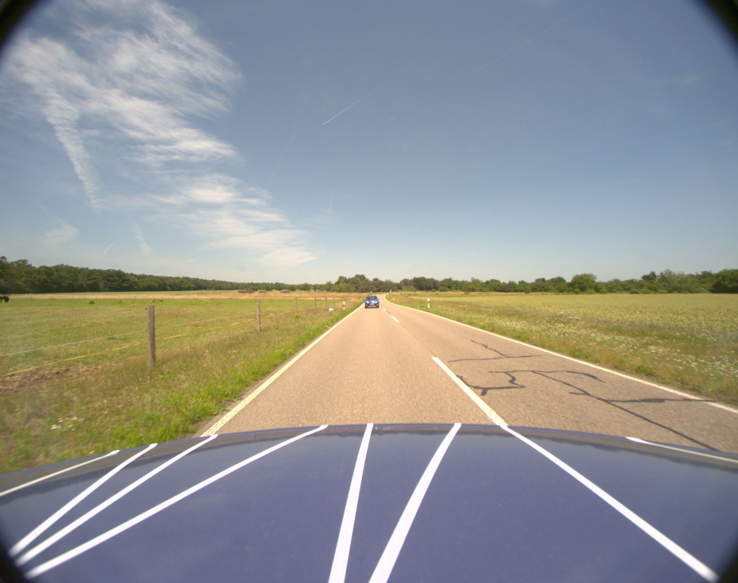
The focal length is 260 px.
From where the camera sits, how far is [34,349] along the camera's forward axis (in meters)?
7.61

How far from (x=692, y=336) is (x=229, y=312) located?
89.8 ft

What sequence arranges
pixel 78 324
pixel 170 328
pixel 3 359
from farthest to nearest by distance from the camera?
1. pixel 78 324
2. pixel 170 328
3. pixel 3 359

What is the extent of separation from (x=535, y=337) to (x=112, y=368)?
1239cm

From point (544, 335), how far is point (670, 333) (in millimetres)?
5551

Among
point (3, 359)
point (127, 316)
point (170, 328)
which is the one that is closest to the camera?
point (3, 359)

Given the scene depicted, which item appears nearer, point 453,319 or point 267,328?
point 267,328

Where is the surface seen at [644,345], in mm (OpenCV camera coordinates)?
(8954, 1664, 8472)

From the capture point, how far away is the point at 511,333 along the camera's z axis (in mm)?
9519

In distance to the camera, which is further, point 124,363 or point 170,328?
point 170,328

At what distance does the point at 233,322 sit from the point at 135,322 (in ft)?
18.1

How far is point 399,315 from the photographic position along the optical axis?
63.3 feet

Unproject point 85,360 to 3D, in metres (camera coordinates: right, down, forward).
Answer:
(-7.66, 1.79, 6.97)

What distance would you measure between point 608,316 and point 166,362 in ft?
65.4

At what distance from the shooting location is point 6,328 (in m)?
13.4

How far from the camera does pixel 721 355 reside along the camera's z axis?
21.8 feet

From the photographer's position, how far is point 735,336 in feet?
29.1

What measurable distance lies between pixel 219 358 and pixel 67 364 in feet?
13.1

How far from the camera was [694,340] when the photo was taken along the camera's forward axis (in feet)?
27.5

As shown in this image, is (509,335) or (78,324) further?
(78,324)

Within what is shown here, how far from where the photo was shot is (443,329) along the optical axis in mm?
11688

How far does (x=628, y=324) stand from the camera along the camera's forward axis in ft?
42.1

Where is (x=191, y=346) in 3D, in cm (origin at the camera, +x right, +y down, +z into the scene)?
(-586, 169, 849)
